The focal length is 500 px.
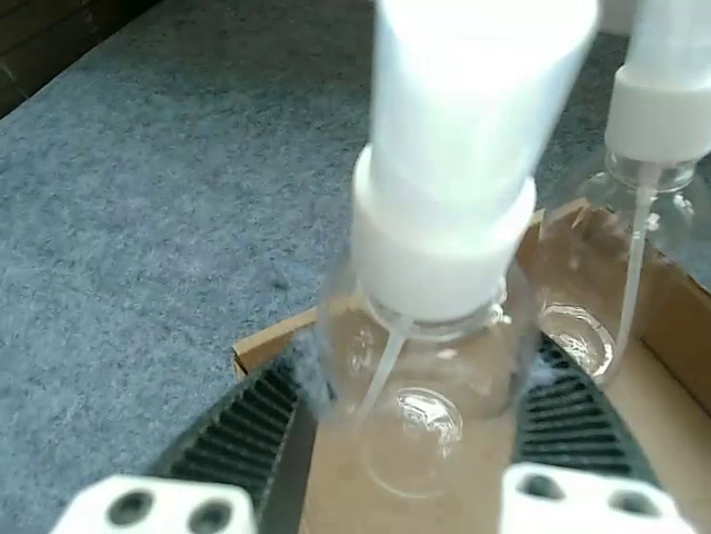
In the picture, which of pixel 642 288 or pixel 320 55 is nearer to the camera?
pixel 642 288

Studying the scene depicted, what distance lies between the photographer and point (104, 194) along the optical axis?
29.7cm

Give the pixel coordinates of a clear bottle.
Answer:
(428, 368)

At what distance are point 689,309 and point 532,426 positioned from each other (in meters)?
0.114

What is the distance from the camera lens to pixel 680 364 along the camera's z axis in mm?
183

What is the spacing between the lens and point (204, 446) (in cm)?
9.1

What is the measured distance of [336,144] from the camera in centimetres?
29.6

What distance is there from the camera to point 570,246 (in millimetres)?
139

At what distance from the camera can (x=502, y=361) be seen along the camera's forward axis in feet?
0.341

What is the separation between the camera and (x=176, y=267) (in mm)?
256

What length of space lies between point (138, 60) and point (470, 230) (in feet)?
1.274

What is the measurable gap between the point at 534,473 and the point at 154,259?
8.99 inches

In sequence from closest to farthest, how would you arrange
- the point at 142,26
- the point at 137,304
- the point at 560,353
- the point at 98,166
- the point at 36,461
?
1. the point at 560,353
2. the point at 36,461
3. the point at 137,304
4. the point at 98,166
5. the point at 142,26

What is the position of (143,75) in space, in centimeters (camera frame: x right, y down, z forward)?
(-15.5, -14.0, 37.0)

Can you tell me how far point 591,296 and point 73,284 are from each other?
241mm

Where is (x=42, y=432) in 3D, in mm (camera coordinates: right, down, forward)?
(-131, 70, 212)

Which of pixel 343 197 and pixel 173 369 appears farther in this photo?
pixel 343 197

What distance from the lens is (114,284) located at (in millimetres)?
255
